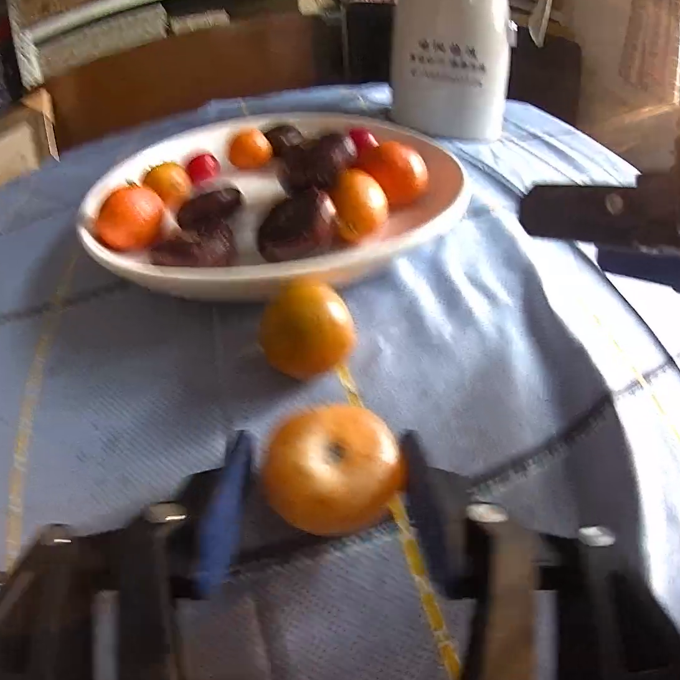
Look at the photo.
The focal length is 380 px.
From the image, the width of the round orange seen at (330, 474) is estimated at 1.6 in.
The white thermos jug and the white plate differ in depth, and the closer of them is the white plate.
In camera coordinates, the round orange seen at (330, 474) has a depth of 4.0 in.
